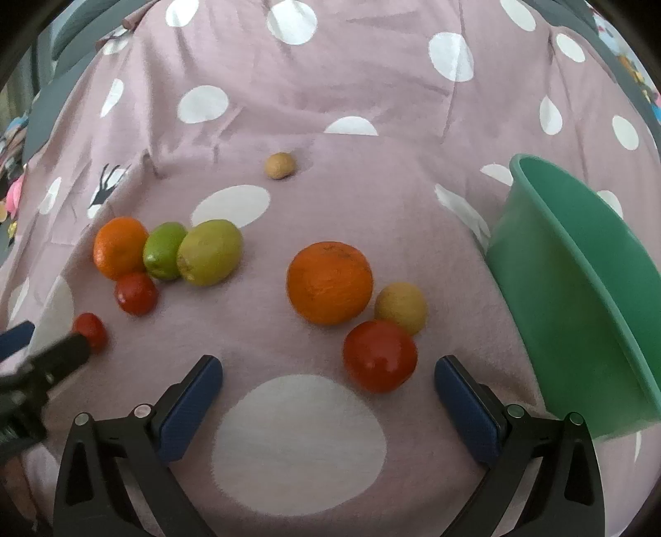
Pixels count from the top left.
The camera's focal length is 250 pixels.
Could you figure out which of the point at (357,79) and the point at (388,248) is farther away?
point at (357,79)
camera to the point at (171,236) distance pls
I need it in inches.
5
Please compare the point at (496,157) and the point at (134,240) and say which is nearer to the camera.
point at (134,240)
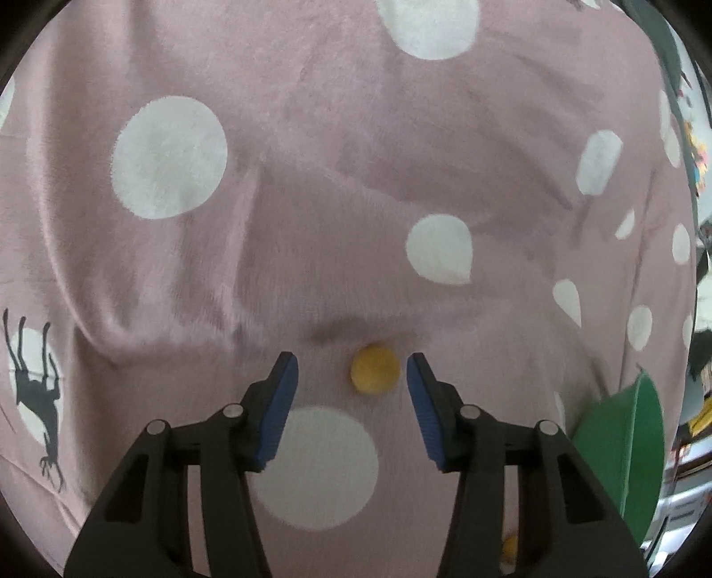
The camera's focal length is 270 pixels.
Could you figure out which of the point at (417,371) and the point at (574,269) is farther away?
point at (574,269)
camera to the point at (133,339) distance pls
I need it in inches.
4
Please compare the point at (352,328) and the point at (579,214) and say which is nearer to the camera.
point at (352,328)
